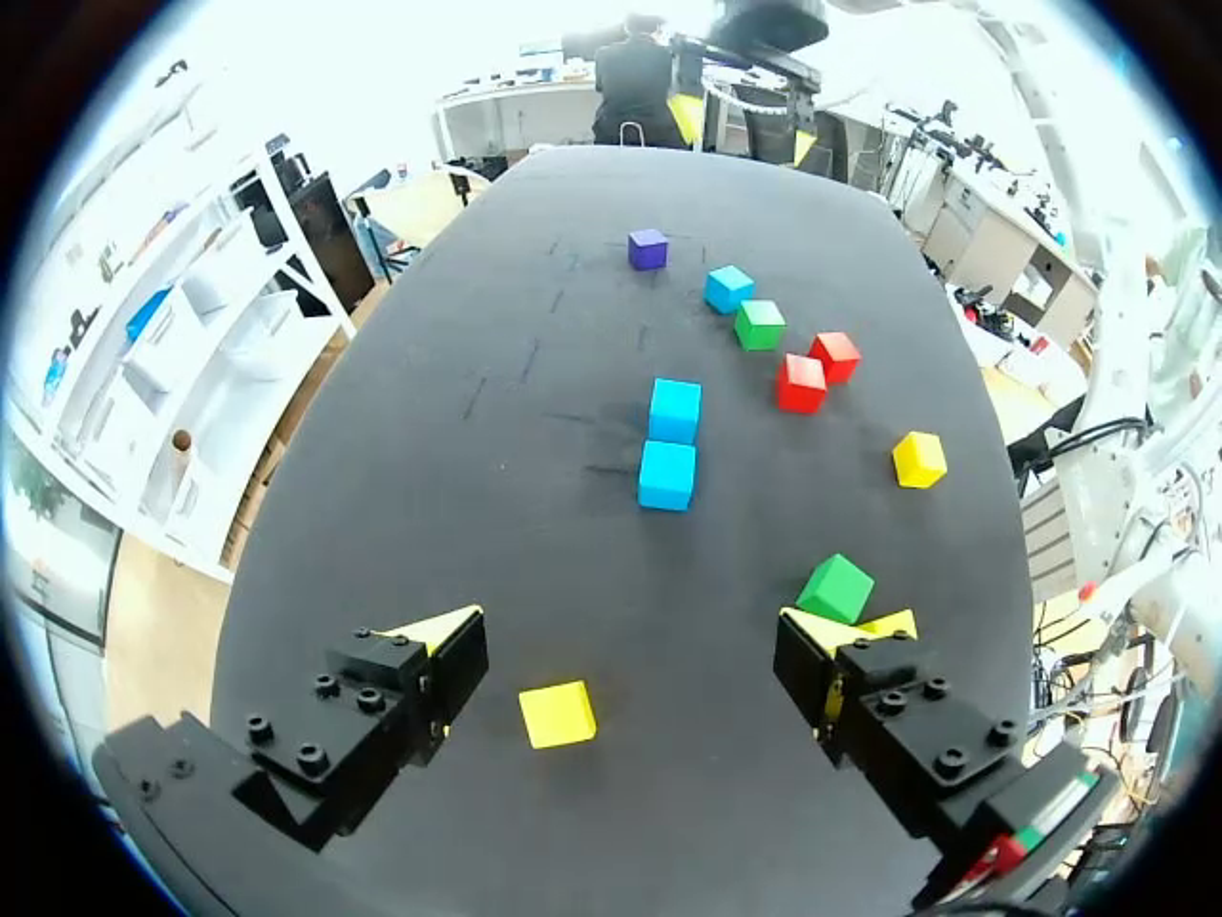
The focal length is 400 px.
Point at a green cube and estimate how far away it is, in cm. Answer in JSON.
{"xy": [837, 587], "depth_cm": 19.3}
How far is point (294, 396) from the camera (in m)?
1.216
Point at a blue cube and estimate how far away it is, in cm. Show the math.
Position in the image: (669, 467)
Edge pixels: (662, 510), (672, 443)
Size in pixels = sqrt((672 - 662)**2 + (510 - 443)**2) = 68 px
True size ~ 3.9 cm
Depth = focal length * true size / size in pixels = 400 * 3.9 / 68 = 22.9 cm
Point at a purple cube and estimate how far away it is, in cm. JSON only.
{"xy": [646, 243], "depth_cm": 34.0}
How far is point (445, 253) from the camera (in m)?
0.399
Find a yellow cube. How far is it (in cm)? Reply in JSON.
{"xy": [558, 711], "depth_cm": 16.5}
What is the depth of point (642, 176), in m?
0.496
